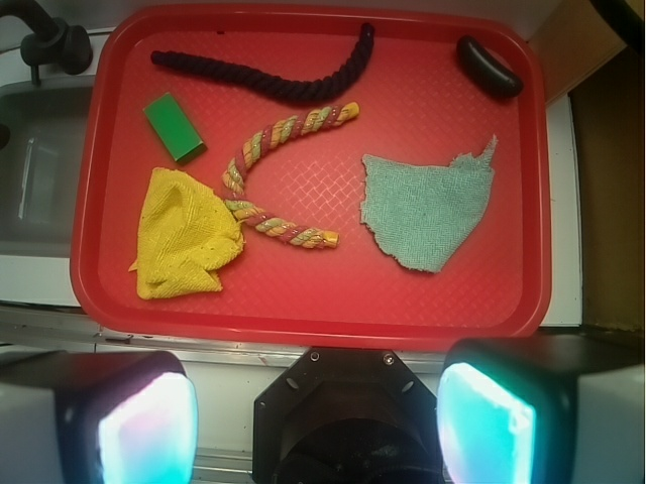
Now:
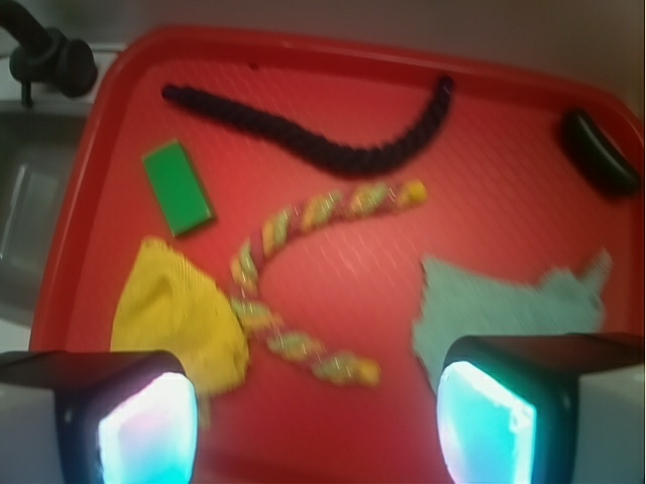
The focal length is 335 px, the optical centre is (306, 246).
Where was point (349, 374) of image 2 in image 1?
[316, 239]
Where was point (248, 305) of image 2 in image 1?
[239, 201]
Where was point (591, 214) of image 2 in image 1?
[484, 112]
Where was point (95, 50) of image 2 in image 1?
[90, 34]
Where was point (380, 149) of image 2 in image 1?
[322, 82]
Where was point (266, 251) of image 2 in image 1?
[248, 164]
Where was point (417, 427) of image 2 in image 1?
[371, 275]
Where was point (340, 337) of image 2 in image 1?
[309, 219]
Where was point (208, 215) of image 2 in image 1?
[201, 143]
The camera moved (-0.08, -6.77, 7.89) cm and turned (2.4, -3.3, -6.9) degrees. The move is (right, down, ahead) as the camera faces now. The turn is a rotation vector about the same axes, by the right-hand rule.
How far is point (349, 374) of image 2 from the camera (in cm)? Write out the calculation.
Match in image 1: (316, 239)
Lens distortion: small
Without the rotation = (316, 239) rotated by (-2.4, 3.3, 6.9) degrees = (335, 255)
Parallax in y = 255 - 374 = -119 px
Pixels from centre = 255 - 246 = 9 px
Depth = (focal length * move down - pixels from centre * move ahead) / parallax = (335 * (-6.77) - 9 * 7.89) / (-119) = (-2267.95 - 71.01) / (-119) = -2338.96 / (-119) = 19.7 cm
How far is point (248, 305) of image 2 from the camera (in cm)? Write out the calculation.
Match in image 1: (239, 201)
Lens distortion: small
Without the rotation = (239, 201) rotated by (-2.4, 3.3, 6.9) degrees = (264, 209)
Parallax in y = 209 - 305 = -96 px
Pixels from centre = 209 - 246 = -37 px
Depth = (focal length * move down - pixels from centre * move ahead) / parallax = (335 * (-6.77) - (-37) * 7.89) / (-96) = (-2267.95 - (-291.93)) / (-96) = -1976.02 / (-96) = 20.6 cm
